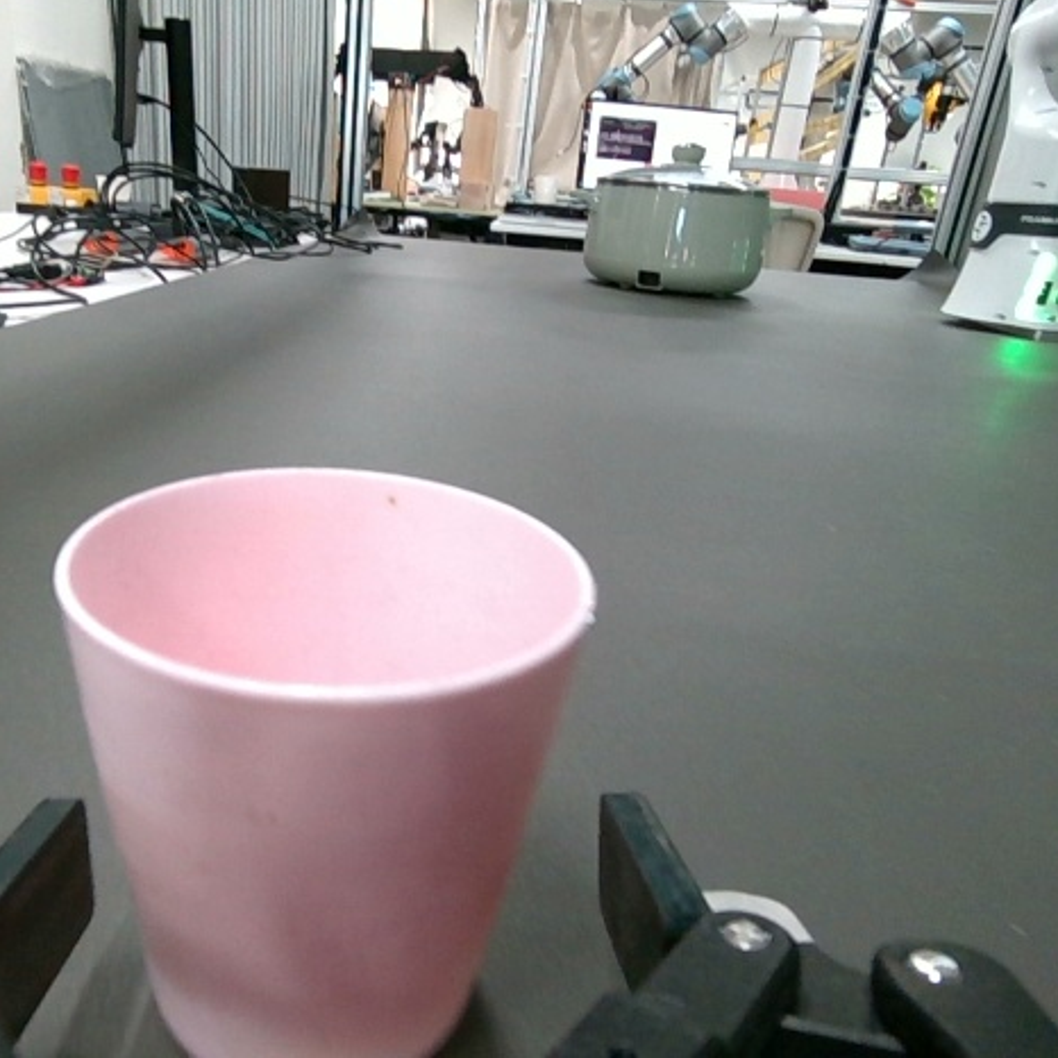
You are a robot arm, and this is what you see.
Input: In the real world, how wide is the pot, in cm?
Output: 23.3
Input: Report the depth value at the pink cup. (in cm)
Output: 16.4
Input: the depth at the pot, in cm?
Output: 113.9
